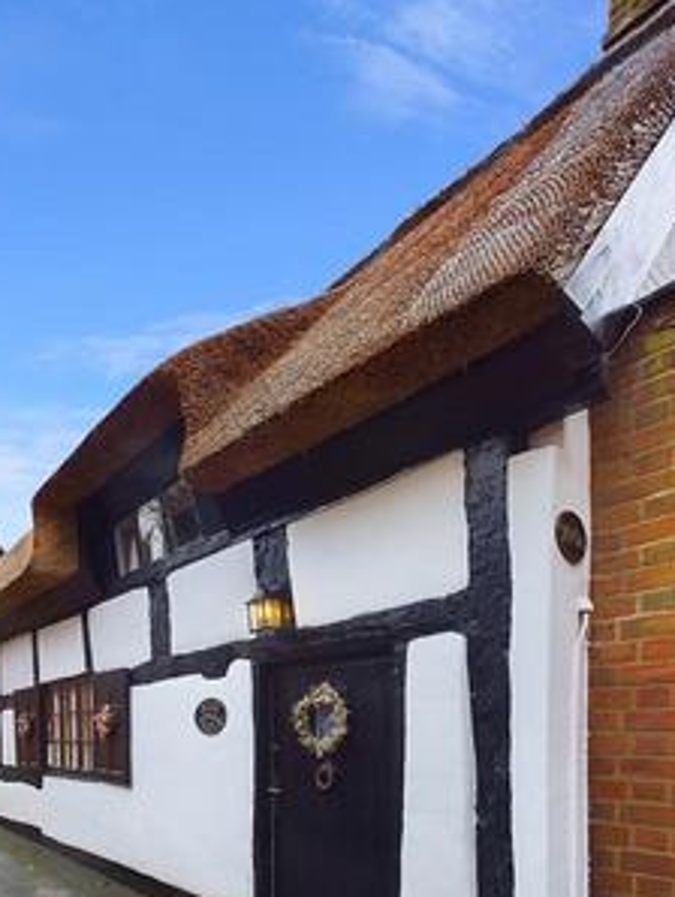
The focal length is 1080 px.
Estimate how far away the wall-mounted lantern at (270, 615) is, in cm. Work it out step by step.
Opposite edges: (246, 613), (294, 613)
Actual span ≈ 26.3 cm
Span in pixels = 294 - 246 = 48 px
Depth = focal length × actual span / span in pixels = 1080 × 26.3 / 48 = 591.8 cm
